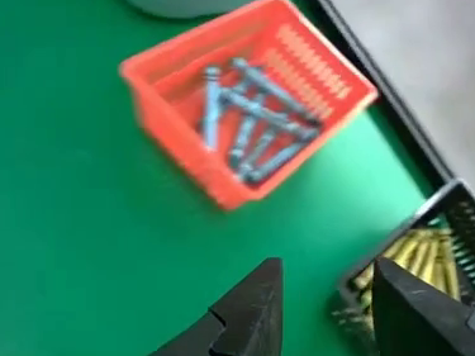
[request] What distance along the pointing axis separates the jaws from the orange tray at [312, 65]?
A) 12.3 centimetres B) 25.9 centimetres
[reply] B
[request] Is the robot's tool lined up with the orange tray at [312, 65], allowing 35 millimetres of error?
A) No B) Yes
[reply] A
